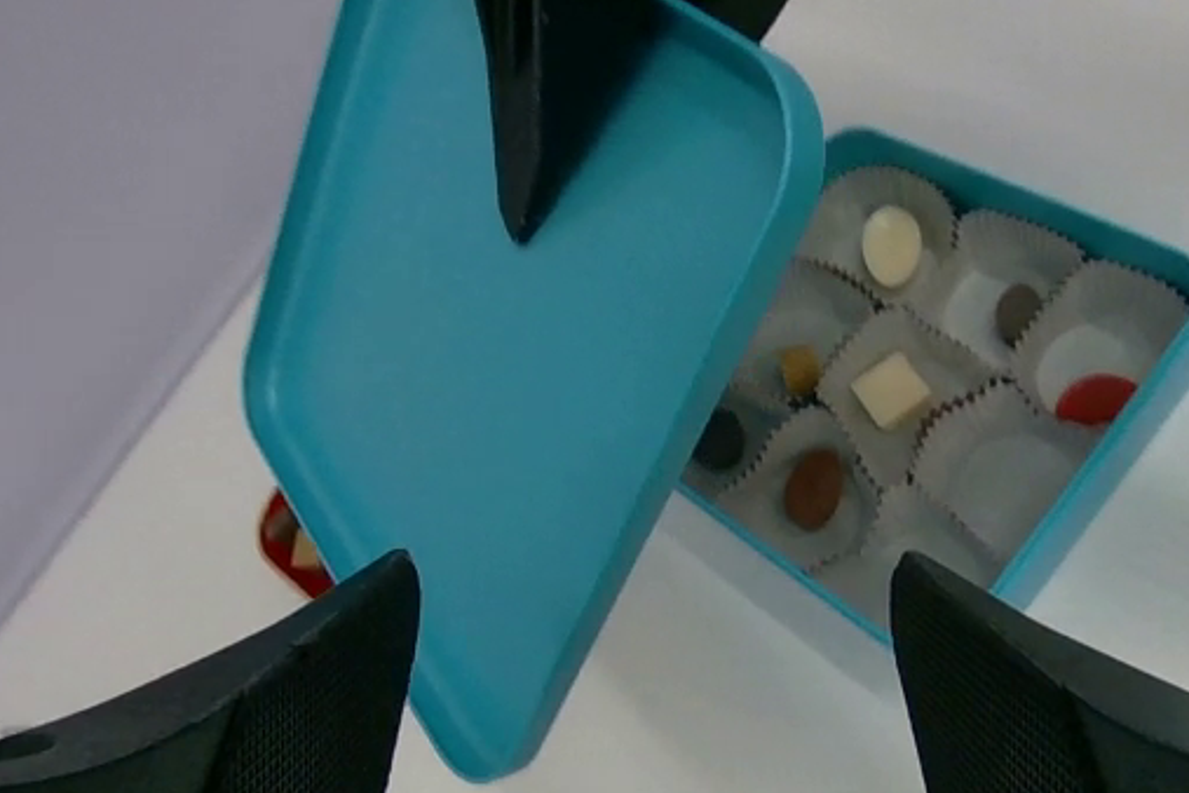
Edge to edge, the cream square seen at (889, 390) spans 2.8 centimetres.
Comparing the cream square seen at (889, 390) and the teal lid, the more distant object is the cream square.
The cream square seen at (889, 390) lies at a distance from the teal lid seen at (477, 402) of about 22.3 centimetres.
